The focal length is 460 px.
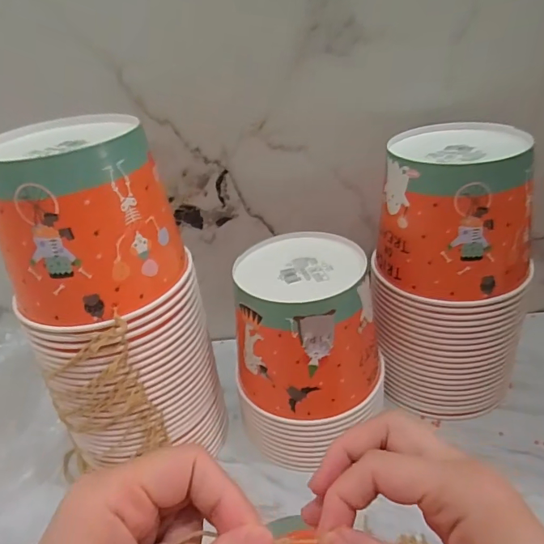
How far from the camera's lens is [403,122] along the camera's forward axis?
521mm

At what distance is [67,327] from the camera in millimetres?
368

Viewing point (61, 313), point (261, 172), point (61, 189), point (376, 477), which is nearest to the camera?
point (376, 477)

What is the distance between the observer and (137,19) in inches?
18.76

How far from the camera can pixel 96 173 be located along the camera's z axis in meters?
0.34

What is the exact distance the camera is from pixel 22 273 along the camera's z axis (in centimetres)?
36.0

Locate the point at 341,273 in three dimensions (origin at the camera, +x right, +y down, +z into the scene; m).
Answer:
(0.066, 0.001, 0.441)

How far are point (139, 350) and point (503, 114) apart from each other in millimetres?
472

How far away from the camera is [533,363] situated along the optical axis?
0.62 metres

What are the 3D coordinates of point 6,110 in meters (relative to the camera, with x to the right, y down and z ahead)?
(-0.295, -0.180, 0.513)

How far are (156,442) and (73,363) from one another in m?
0.12

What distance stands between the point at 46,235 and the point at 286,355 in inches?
8.81

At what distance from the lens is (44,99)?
0.51 m

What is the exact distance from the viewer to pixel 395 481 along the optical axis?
8.05 inches

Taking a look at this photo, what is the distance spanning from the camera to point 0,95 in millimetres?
504

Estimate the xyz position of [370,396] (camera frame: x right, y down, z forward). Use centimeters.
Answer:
(10.1, 12.8, 47.4)

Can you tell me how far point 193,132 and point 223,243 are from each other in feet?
0.48

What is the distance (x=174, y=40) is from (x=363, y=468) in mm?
456

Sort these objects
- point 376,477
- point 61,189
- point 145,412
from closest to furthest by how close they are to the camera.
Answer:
1. point 376,477
2. point 61,189
3. point 145,412

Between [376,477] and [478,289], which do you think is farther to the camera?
[478,289]

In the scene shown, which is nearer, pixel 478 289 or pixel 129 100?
pixel 478 289

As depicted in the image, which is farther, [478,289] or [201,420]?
[201,420]

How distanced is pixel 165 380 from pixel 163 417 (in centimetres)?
3.8
